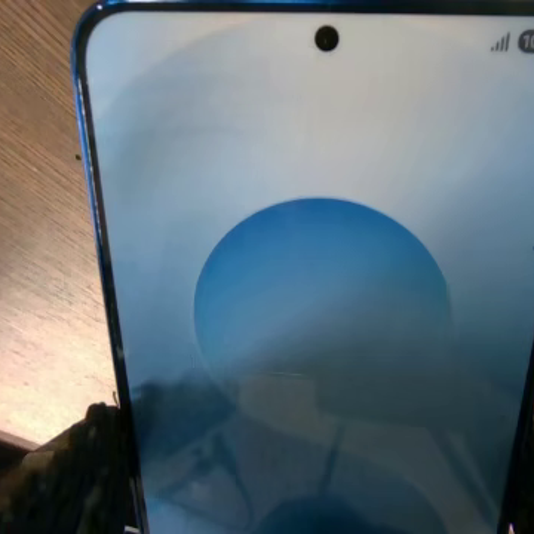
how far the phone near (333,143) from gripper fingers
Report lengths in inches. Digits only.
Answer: 2.3
